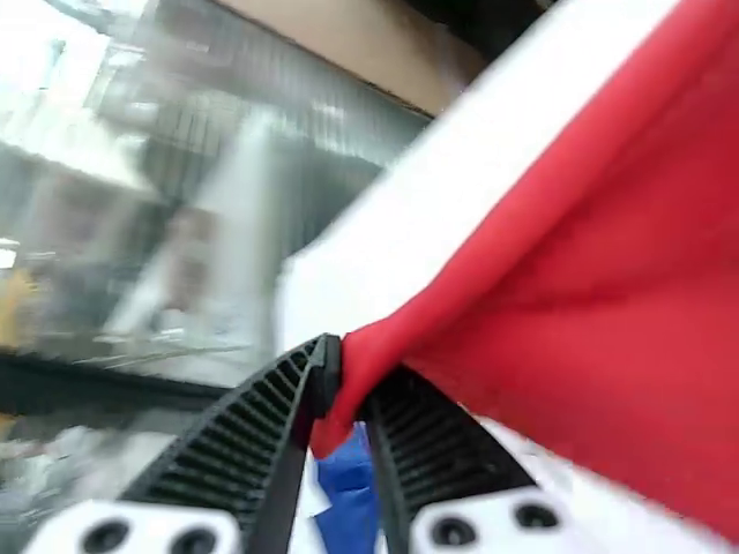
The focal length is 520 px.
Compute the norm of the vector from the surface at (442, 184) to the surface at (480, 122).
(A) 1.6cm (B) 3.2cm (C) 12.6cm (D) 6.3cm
D
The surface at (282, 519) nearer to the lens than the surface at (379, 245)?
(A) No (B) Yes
B
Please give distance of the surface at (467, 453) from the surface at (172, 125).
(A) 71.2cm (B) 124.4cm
B
